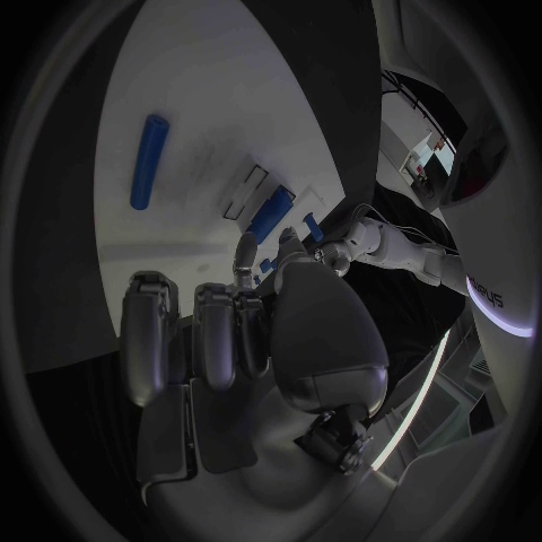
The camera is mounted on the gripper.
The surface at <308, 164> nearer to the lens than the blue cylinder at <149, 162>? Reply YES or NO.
NO
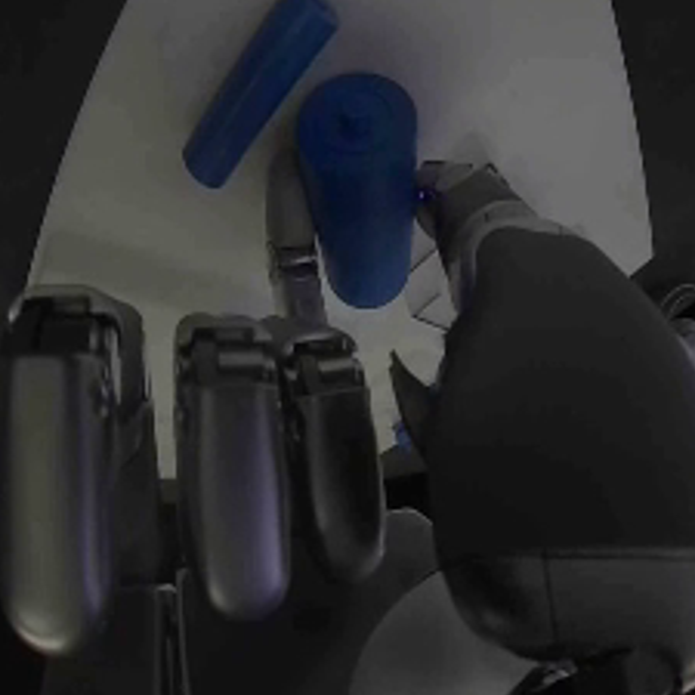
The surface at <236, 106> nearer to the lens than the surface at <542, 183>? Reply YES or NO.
YES
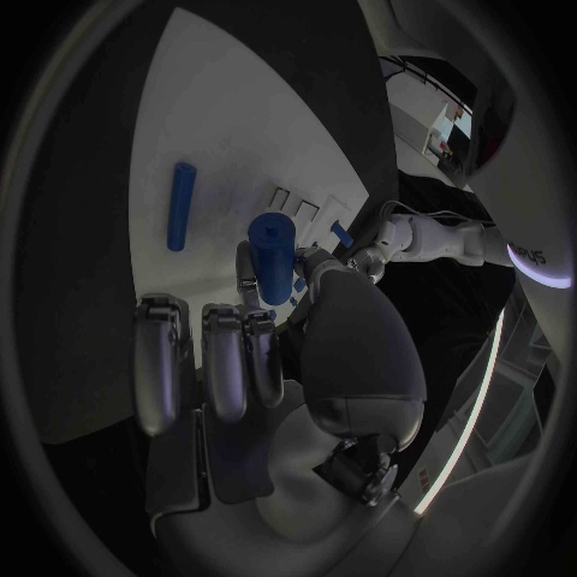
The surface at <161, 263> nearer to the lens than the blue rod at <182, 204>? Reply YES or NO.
NO
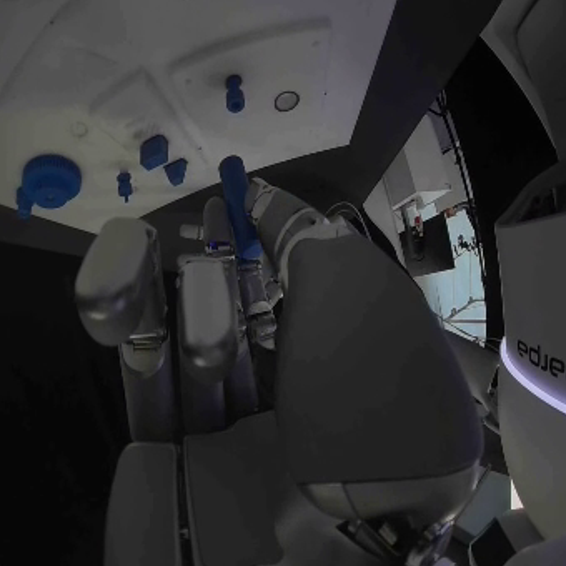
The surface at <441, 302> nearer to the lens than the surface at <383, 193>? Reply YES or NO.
NO
